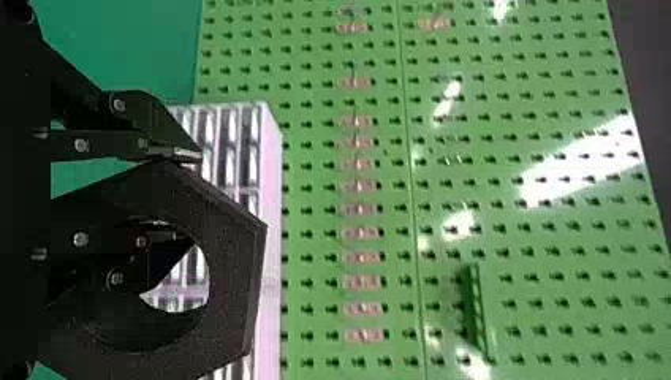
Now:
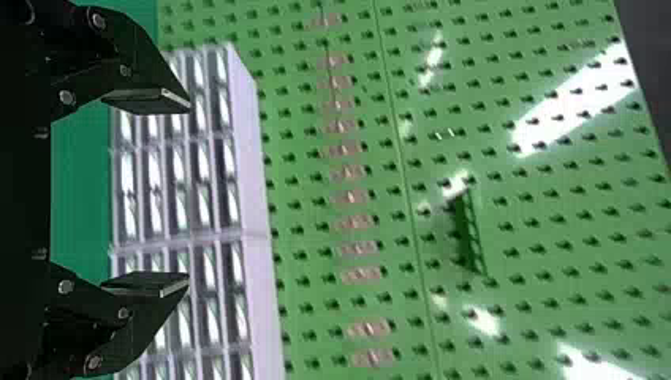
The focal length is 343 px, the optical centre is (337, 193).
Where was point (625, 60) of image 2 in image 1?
[632, 132]
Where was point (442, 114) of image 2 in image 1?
[454, 165]
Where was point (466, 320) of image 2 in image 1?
[459, 366]
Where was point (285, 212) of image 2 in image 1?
[298, 248]
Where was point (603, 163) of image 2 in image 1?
[605, 227]
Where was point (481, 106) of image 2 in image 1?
[493, 160]
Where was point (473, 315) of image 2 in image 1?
[467, 361]
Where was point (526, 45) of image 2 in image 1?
[540, 107]
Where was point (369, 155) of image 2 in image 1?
[382, 200]
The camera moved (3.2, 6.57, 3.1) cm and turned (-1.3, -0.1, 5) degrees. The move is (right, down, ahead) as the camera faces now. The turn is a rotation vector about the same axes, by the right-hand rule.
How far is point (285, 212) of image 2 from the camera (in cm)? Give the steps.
Same point in image 1: (298, 248)
Lens distortion: small
Corrected for the turn = (298, 248) rotated by (1.3, 0.1, -5) degrees = (303, 243)
Parallax in y = 243 - 212 = 31 px
Pixels from centre = 243 - 193 = 50 px
Depth = (focal length · move down - pixels from centre · move ahead) / parallax = (343 · 6.57 - 50 · 3.1) / 31 = (2253.51 - 155) / 31 = 2098.51 / 31 = 67.7 cm
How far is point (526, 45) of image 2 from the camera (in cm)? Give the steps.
Same point in image 1: (540, 107)
Lens distortion: small
Corrected for the turn = (540, 107) rotated by (1.3, 0.1, -5) degrees = (533, 81)
Parallax in y = 81 - 45 = 36 px
Pixels from centre = 81 - 193 = -112 px
Depth = (focal length · move down - pixels from centre · move ahead) / parallax = (343 · 6.57 - (-112) · 3.1) / 36 = (2253.51 - (-347.2)) / 36 = 2600.71 / 36 = 72.2 cm
